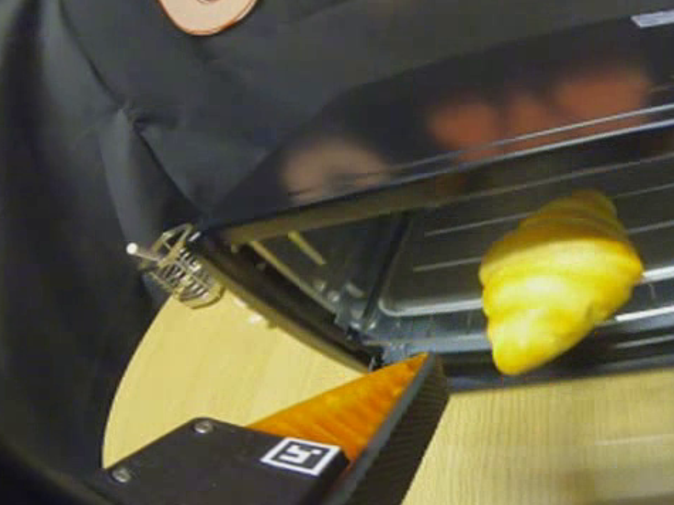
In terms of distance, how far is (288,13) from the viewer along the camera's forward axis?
62.0 cm

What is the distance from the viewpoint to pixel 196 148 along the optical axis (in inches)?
38.20

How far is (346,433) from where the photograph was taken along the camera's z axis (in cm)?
9.8

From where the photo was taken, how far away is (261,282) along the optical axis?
233mm

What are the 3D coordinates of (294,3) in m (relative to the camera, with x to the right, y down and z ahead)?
(-0.122, -0.436, 0.600)

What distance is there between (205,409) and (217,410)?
0.022 m

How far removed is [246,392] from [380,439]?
260 mm

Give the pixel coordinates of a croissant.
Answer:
(556, 277)

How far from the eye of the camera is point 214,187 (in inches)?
40.73

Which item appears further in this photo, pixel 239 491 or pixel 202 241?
pixel 202 241

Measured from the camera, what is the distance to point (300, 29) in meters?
0.634

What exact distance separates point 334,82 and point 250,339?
1.620 feet

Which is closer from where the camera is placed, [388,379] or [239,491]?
[239,491]

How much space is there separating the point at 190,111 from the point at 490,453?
976mm

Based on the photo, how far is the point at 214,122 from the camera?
0.886 m

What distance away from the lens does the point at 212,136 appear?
92.3 centimetres

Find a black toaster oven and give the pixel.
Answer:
(620, 172)

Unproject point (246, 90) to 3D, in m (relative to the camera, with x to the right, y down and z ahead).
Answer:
(-0.228, -0.338, 0.785)
